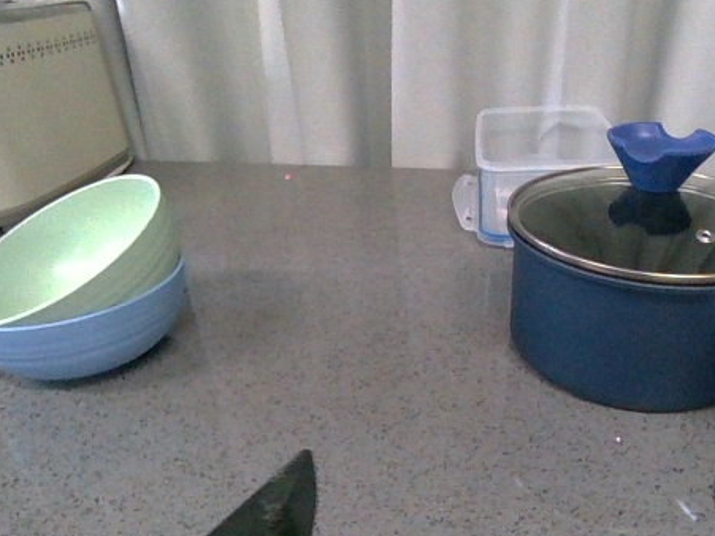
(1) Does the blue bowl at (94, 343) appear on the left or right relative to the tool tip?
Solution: Left for the blue bowl at (94, 343).
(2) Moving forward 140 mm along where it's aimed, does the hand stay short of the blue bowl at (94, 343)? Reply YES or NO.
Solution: YES
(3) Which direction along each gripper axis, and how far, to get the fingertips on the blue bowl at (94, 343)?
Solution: Go 209 mm left, 114 mm down and 222 mm forward.
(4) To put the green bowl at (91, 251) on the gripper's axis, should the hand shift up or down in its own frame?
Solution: It's down in the gripper's frame.
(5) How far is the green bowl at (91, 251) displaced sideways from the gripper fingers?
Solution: Approximately 260 mm left.
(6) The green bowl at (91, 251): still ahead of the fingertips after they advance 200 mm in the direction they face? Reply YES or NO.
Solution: YES
